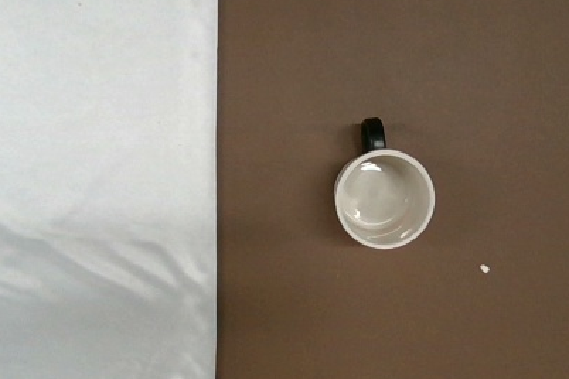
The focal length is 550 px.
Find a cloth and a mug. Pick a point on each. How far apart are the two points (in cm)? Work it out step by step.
Cloth: pixel (29, 67), depth ≈ 58.9 cm
Mug: pixel (384, 188), depth ≈ 60.0 cm
Difference across the image ≈ 40.7 cm
Depth difference = 60.0 − 58.9 = 1.1 cm
Straight-line distance = √(difference across the image² + depth difference²) = √(40.7² + 1.1²) = 40.7 cm
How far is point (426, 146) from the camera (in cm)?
59.8
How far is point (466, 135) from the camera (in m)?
0.596
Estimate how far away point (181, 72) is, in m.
0.589
